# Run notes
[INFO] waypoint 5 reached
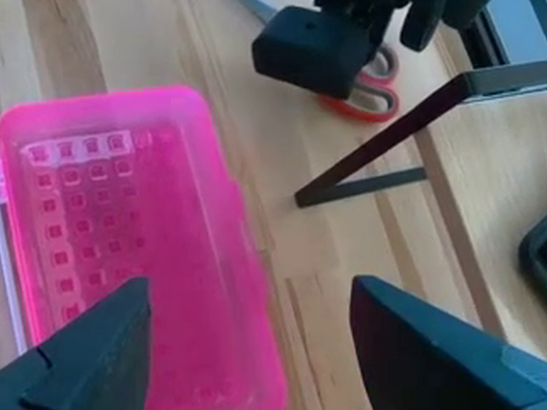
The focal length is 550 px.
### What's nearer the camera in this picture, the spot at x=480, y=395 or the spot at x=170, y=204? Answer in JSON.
{"estimate": "spot at x=480, y=395"}

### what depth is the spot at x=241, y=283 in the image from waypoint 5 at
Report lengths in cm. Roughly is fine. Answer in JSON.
{"estimate_cm": 36}

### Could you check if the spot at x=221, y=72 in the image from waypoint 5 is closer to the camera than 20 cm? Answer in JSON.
{"estimate": false}

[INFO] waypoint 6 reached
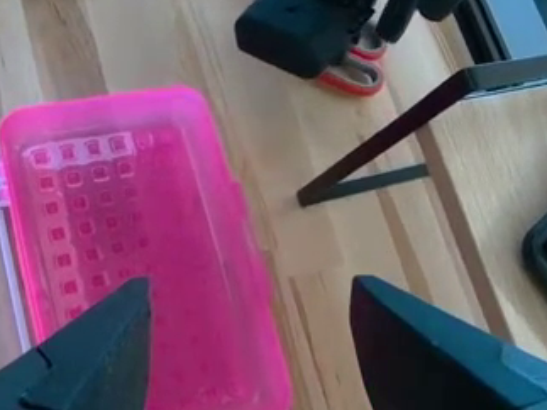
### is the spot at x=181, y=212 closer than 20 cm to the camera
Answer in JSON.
{"estimate": false}

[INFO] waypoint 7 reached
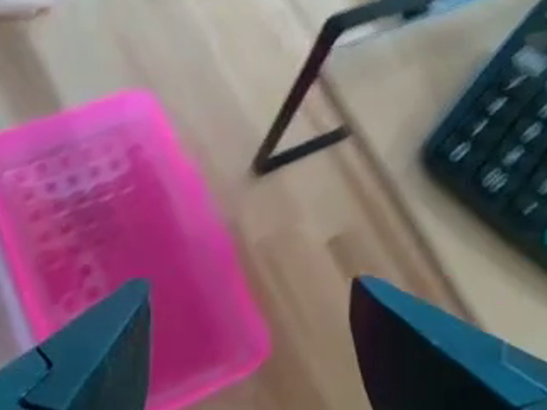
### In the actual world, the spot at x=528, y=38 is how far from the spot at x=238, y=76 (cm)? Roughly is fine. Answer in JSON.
{"estimate_cm": 23}

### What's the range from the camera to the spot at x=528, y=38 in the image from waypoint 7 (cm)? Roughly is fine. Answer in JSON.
{"estimate_cm": 31}

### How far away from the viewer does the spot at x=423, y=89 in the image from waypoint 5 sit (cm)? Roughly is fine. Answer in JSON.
{"estimate_cm": 48}

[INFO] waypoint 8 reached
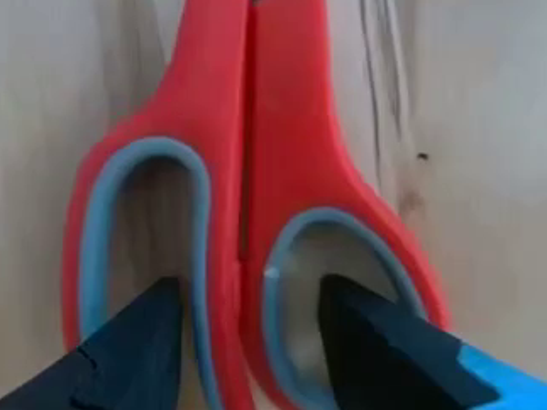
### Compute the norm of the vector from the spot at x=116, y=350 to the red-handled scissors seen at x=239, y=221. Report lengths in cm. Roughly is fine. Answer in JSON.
{"estimate_cm": 3}

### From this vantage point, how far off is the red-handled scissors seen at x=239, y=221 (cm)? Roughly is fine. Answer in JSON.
{"estimate_cm": 9}

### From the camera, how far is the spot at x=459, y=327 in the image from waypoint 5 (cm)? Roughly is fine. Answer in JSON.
{"estimate_cm": 8}

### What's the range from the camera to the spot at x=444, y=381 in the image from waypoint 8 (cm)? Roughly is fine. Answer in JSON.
{"estimate_cm": 7}

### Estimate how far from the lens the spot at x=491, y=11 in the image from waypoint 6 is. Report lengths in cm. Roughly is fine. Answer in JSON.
{"estimate_cm": 51}

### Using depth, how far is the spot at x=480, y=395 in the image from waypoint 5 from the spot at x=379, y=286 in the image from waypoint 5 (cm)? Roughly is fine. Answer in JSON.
{"estimate_cm": 4}

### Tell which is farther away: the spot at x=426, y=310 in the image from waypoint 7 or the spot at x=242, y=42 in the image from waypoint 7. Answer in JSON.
{"estimate": "spot at x=242, y=42 in the image from waypoint 7"}

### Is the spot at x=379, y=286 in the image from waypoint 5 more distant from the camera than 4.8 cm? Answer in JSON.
{"estimate": true}

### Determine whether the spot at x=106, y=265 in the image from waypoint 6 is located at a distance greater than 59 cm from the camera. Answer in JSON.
{"estimate": false}

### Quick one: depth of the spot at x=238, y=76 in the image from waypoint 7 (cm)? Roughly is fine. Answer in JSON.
{"estimate_cm": 46}

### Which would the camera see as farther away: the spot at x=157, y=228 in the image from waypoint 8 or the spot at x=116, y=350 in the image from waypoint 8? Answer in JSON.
{"estimate": "spot at x=157, y=228 in the image from waypoint 8"}

